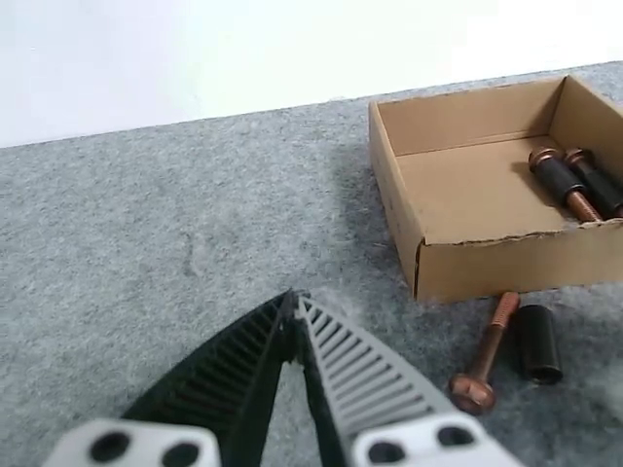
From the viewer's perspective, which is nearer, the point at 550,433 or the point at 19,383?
the point at 550,433

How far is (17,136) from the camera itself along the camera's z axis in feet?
1.515

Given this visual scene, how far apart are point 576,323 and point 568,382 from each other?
3.6 centimetres

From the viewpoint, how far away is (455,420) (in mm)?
78

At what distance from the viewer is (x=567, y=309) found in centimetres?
23.1

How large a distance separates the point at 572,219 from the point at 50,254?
1.174ft

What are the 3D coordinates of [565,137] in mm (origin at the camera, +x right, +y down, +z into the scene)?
(188, -71, 328)

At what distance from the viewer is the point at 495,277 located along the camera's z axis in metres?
0.231

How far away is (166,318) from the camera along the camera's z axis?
0.262 m

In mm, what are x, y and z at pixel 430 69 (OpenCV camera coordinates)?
(118, -163, 436)

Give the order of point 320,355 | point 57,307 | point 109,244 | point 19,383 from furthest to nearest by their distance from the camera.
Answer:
point 109,244, point 57,307, point 19,383, point 320,355

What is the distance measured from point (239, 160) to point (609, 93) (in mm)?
334

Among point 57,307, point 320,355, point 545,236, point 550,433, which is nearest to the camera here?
point 320,355

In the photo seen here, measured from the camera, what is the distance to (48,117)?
450 mm

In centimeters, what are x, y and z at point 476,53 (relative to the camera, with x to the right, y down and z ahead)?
(15.9, -17.4, 42.7)

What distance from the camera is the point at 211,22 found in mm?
395

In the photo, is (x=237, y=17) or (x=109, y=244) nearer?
(x=109, y=244)

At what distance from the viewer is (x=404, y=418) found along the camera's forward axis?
3.24 inches

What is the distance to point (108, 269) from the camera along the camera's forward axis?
301 mm

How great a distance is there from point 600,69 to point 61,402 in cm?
51.8

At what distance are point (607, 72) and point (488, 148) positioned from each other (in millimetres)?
184

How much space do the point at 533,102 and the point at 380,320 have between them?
0.214 m

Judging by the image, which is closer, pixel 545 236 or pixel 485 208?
pixel 545 236
